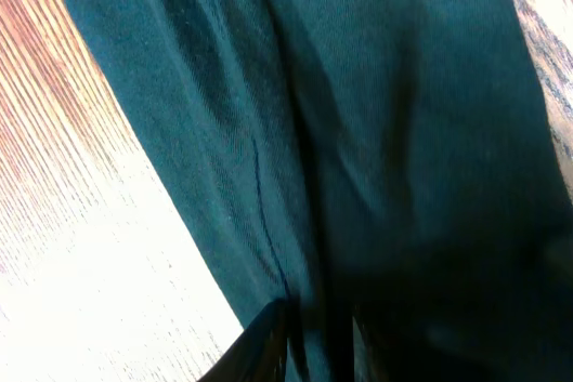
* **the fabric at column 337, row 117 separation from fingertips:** 6 centimetres
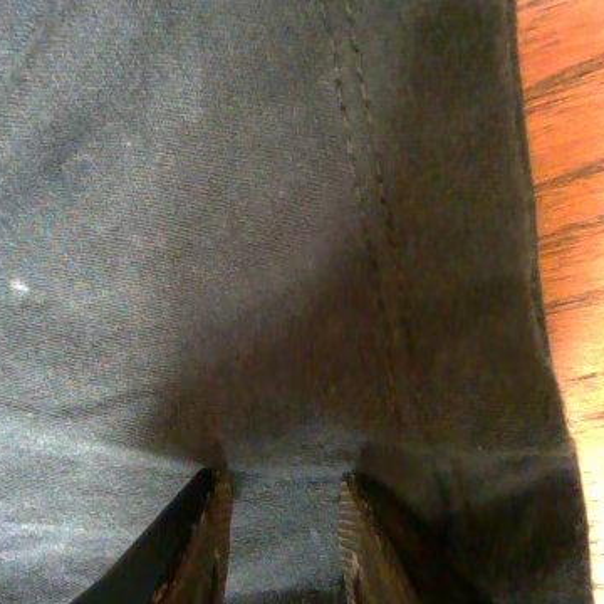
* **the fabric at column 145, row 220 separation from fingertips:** 5 centimetres
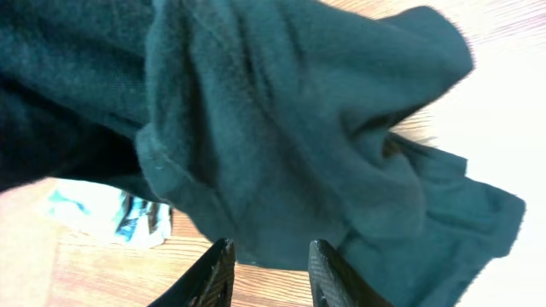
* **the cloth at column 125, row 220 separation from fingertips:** 39 centimetres
